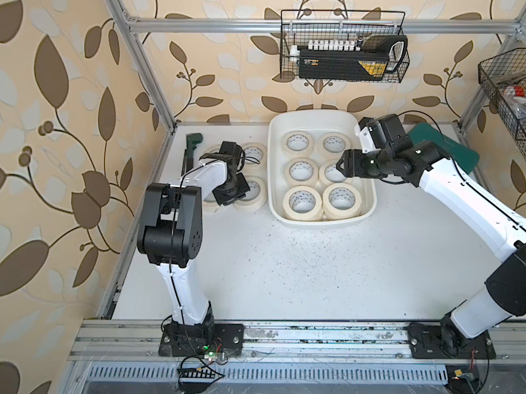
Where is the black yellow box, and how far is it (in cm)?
(371, 60), 84.5 cm
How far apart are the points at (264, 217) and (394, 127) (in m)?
0.53
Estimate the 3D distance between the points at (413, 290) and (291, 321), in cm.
34.1
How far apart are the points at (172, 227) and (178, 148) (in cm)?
70.9
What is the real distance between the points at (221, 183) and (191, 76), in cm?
56.0
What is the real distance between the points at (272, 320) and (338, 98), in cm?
78.3
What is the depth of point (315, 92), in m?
1.16
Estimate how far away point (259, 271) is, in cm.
87.2
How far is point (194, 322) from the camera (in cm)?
63.9
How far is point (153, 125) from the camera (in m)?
1.16
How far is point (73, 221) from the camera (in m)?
0.76
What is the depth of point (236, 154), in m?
0.85
